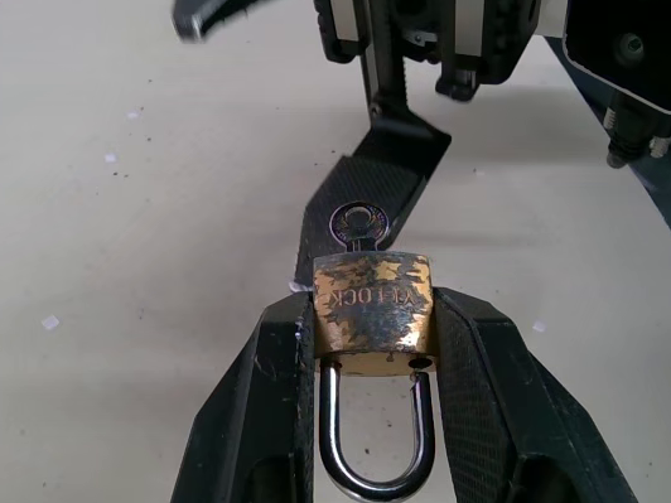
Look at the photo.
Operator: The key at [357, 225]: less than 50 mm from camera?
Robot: no
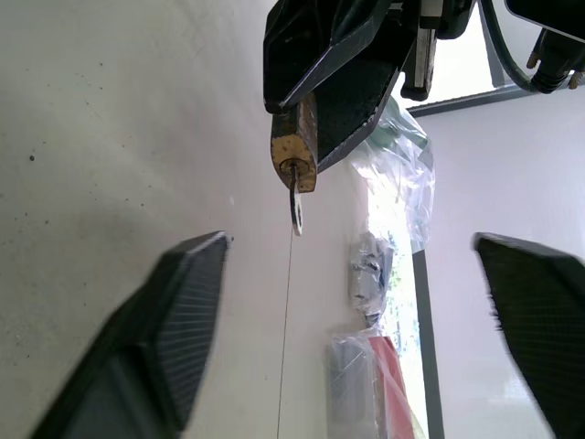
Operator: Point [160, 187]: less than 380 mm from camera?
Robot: yes
